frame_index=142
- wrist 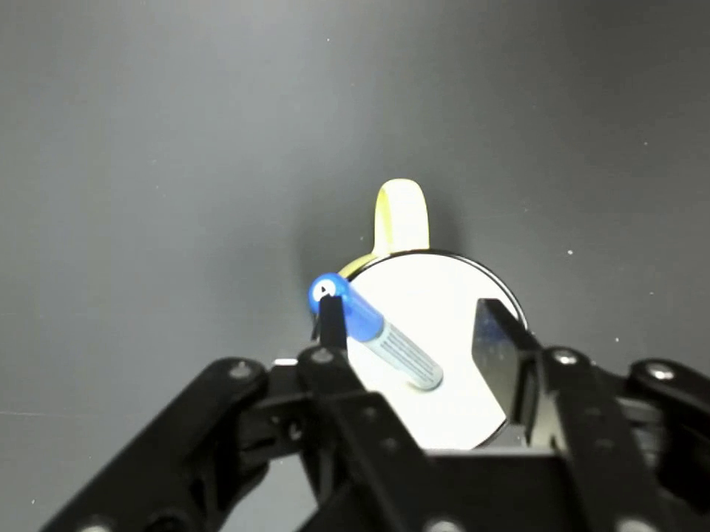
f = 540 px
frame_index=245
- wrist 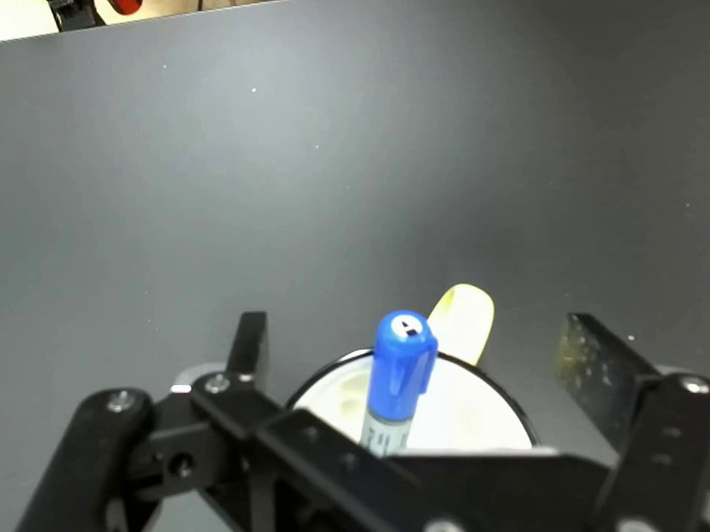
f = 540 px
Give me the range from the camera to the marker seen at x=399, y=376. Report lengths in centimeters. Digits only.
16.9
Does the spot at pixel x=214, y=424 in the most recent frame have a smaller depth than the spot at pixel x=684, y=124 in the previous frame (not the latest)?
yep
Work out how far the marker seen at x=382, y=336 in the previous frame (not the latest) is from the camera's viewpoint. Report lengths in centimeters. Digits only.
22.1
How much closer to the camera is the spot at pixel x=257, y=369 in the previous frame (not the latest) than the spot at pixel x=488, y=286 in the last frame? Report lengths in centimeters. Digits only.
16.7
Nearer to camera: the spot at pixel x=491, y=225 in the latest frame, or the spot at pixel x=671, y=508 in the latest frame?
spot at pixel x=671, y=508 in the latest frame
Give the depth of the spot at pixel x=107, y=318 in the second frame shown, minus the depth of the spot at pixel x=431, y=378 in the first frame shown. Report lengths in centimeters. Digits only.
4.0
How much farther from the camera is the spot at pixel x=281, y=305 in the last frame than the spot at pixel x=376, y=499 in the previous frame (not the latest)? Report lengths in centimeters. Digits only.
20.5
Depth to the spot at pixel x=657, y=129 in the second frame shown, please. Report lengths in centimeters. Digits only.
29.9
